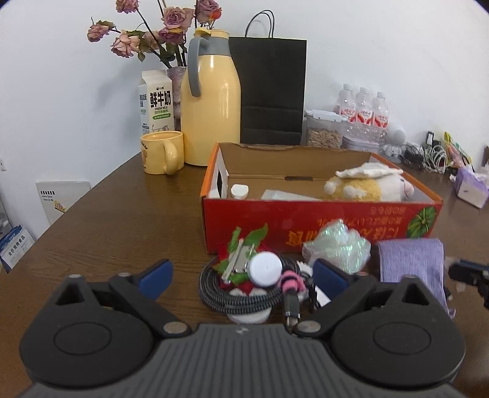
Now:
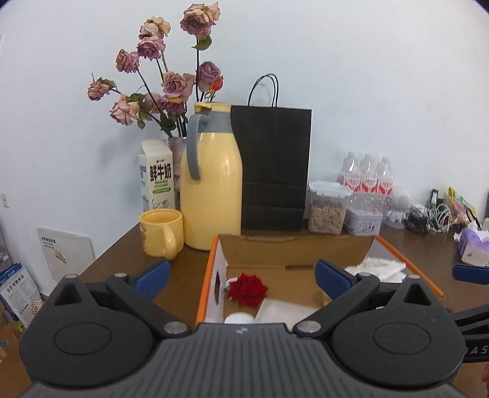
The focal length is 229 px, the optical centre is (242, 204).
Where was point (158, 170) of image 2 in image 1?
[158, 97]
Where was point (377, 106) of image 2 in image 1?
[372, 45]
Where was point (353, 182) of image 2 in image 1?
[349, 111]
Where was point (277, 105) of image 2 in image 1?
[273, 36]
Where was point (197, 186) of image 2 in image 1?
[198, 103]
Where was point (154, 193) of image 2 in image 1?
[154, 118]
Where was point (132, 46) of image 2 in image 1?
out of view
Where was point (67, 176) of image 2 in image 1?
[65, 123]
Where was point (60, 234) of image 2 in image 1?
[59, 184]
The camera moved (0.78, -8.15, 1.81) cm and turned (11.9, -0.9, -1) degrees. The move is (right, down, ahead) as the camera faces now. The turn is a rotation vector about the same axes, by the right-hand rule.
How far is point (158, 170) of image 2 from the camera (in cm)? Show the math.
Match in image 1: (158, 97)
Lens distortion: too large to triangulate
Depth by eye ~ 53.7 cm
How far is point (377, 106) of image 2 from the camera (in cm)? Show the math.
Match in image 1: (372, 45)
Lens distortion: too large to triangulate
Depth by eye ~ 60.9 cm
